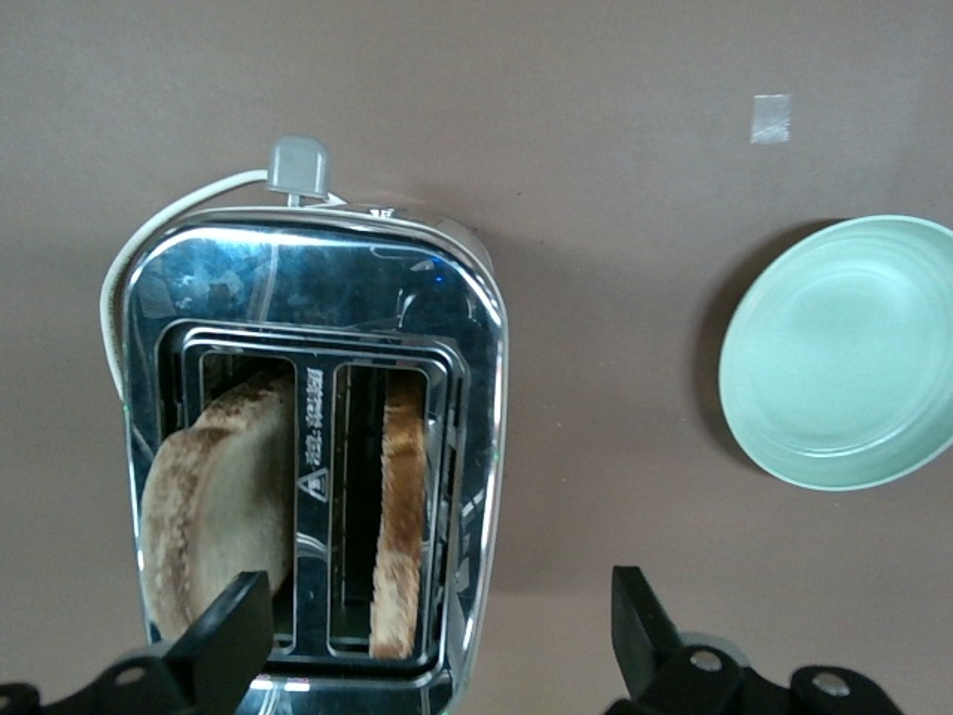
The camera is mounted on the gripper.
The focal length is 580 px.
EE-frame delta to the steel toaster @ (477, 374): 1 centimeter to the right / 5 centimeters up / 7 centimeters forward
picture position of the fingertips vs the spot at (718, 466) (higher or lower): lower
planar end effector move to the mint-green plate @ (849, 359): 28 centimeters to the right / 4 centimeters up
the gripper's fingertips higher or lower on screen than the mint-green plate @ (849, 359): lower
